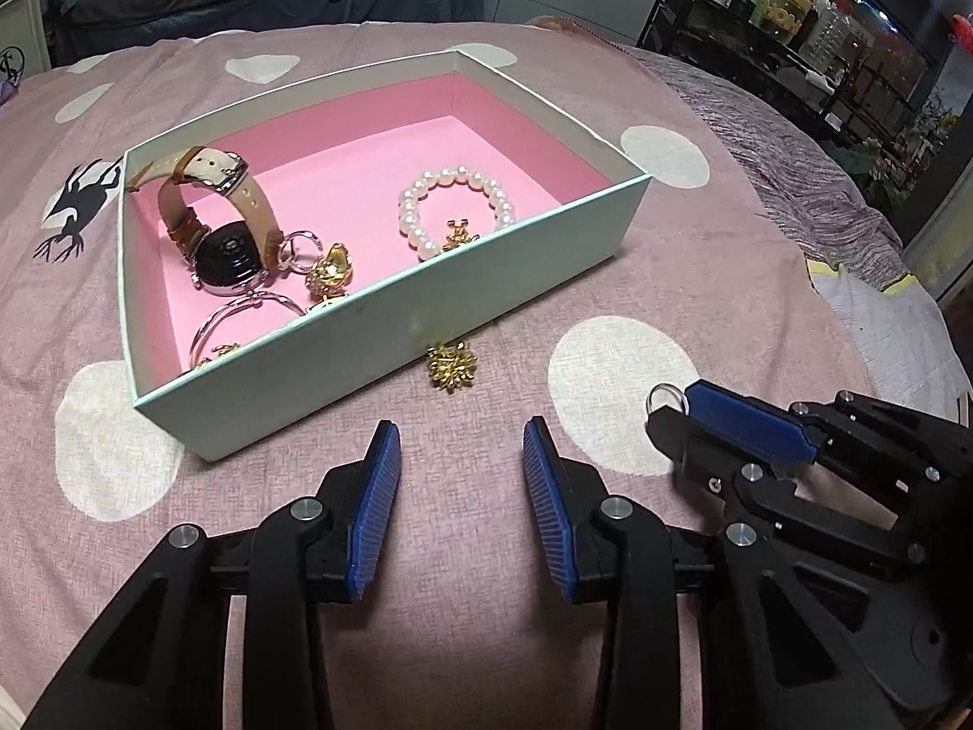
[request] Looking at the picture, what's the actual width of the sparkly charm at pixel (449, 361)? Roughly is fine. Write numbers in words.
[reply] two centimetres
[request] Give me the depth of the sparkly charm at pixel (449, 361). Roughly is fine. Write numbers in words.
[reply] fifteen centimetres
